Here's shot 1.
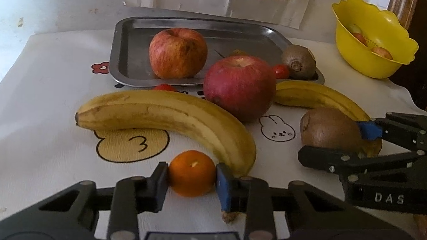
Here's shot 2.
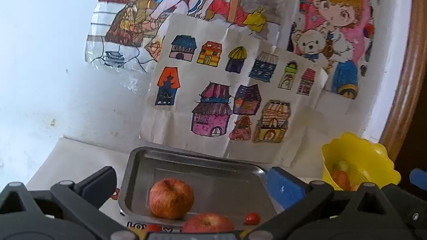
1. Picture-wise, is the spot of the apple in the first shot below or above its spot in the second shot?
Above.
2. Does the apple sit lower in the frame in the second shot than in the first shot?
Yes.
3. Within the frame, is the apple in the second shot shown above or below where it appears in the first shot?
Below.
